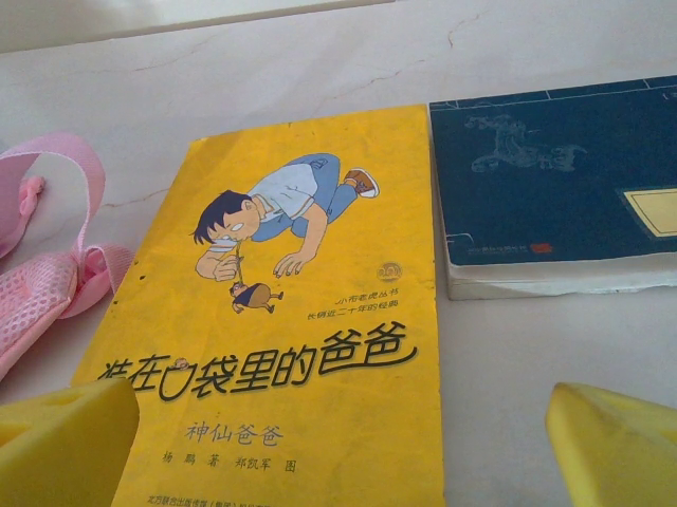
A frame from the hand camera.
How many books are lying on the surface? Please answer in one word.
Two
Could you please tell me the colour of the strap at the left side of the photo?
Pink
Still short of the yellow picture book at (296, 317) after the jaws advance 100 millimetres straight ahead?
no
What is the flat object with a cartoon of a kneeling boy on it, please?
It is a book with a Chinese title on its cover.
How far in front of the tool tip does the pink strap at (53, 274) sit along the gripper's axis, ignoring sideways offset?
~93 millimetres
